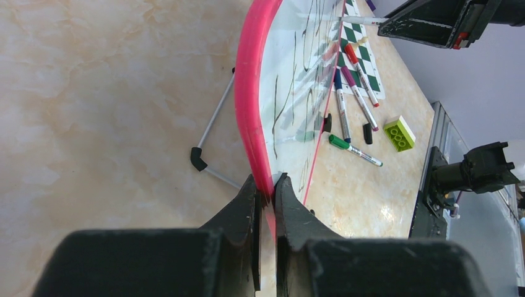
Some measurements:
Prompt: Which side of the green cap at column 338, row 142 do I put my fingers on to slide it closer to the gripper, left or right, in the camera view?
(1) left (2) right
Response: 2

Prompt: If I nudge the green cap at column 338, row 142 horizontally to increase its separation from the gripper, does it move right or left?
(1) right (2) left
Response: 1

